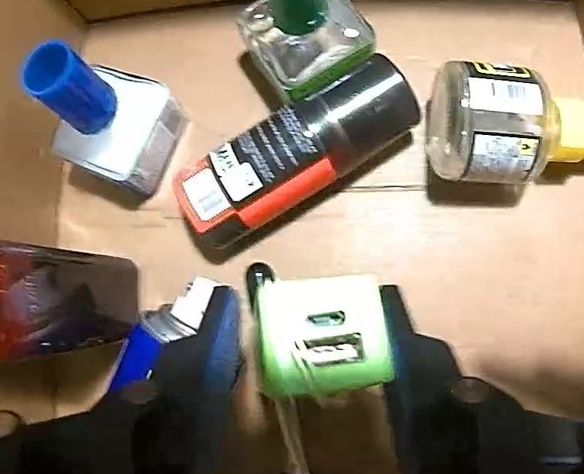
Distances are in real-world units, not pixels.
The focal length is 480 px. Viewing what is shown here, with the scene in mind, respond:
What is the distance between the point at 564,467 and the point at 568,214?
0.144 m

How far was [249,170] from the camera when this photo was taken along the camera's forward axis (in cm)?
16.5

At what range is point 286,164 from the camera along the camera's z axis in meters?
0.164

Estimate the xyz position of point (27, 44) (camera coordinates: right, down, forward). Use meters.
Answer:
(-0.126, -0.087, 0.189)

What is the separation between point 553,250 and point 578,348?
0.144 ft

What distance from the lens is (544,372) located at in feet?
0.570

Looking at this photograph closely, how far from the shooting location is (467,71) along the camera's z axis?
0.144 metres

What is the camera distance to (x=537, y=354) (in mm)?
176

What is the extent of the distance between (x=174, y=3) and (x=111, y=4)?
0.035 meters

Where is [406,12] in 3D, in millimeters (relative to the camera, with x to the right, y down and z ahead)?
(54, -105, 203)

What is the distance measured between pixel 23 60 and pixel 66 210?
0.075 metres

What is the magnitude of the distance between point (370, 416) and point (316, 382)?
0.328 ft

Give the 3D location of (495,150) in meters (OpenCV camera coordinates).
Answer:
(0.066, -0.027, 0.144)

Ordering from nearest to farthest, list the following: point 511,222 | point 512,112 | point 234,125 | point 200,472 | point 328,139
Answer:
1. point 200,472
2. point 512,112
3. point 328,139
4. point 511,222
5. point 234,125

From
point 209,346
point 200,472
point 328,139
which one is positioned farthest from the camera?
point 328,139

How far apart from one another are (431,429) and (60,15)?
24.5 centimetres

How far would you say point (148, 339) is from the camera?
15.2 cm

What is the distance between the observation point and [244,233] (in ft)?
0.601

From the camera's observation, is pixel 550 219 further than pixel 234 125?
No

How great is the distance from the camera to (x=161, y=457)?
72 mm

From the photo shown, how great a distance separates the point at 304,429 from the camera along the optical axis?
0.601ft

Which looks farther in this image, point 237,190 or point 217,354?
point 237,190

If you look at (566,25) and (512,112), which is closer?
(512,112)
